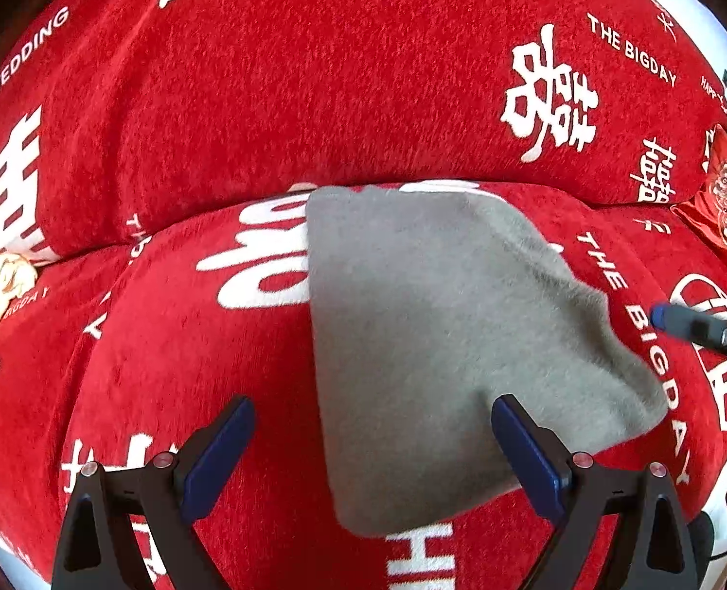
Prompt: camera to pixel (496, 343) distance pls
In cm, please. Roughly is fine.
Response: Roughly 17 centimetres.

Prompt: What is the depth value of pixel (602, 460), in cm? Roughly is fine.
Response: 14 centimetres from the camera.

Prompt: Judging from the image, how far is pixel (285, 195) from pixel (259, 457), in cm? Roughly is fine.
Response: roughly 31 centimetres

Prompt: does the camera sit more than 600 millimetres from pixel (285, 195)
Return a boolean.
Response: false

